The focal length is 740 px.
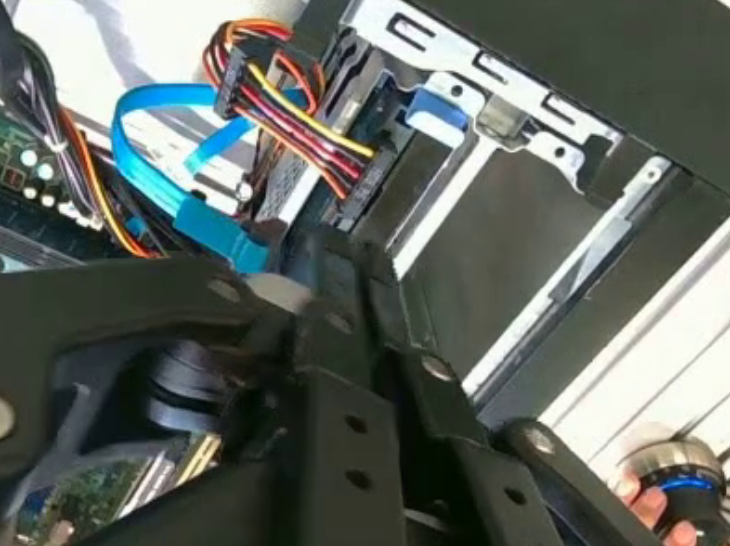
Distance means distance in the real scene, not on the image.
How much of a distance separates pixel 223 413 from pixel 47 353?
3.5 cm

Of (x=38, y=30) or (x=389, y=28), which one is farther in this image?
(x=38, y=30)

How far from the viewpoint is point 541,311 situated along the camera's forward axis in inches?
9.23

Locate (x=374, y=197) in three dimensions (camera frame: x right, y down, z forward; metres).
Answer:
(0.002, -0.023, 0.228)

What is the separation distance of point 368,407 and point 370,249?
0.067 meters

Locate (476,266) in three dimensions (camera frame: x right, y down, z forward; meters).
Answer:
(0.048, -0.003, 0.331)

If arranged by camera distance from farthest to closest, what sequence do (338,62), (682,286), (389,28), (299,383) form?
(682,286) > (338,62) > (389,28) > (299,383)

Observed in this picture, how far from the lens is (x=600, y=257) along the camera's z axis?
0.736 feet

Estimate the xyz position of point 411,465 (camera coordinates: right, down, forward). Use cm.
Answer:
(0.7, 3.0, 11.4)

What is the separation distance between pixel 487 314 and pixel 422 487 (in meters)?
0.197

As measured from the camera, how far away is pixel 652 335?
0.454 m

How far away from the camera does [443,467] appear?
0.351ft

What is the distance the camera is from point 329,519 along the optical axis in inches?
2.96

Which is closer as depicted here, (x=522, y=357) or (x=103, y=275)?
(x=103, y=275)

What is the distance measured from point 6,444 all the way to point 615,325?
0.196 m

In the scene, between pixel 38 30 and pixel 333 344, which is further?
pixel 38 30

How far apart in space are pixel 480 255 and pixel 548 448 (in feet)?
0.707

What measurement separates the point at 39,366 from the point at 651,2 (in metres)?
0.166

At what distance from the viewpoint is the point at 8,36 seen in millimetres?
229

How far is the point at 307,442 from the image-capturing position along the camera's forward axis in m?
0.086

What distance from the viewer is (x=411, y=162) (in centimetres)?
22.2

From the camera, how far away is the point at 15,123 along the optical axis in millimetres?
344

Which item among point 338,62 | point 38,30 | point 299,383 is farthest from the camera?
point 38,30
